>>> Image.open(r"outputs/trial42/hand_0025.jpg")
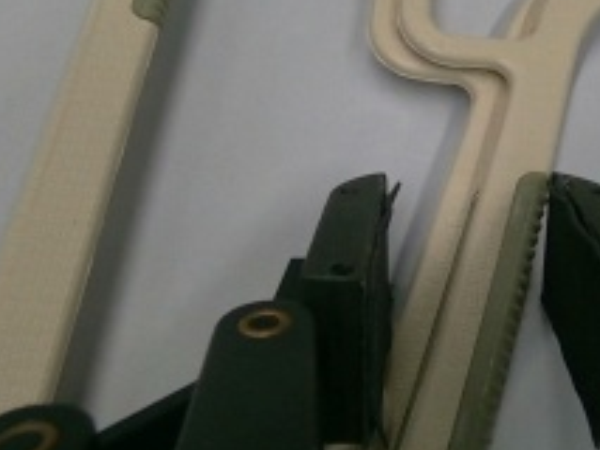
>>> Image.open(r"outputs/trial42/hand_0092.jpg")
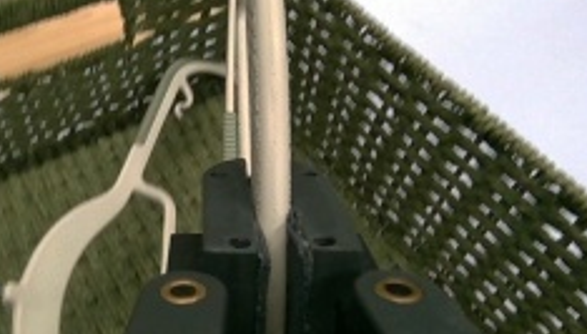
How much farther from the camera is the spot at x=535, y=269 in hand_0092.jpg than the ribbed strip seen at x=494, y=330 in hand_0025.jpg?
160 mm
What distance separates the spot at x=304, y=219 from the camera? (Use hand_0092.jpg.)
87 mm
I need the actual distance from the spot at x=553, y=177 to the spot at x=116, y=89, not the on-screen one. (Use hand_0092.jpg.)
243 mm
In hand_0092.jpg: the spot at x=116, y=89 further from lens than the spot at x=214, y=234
yes
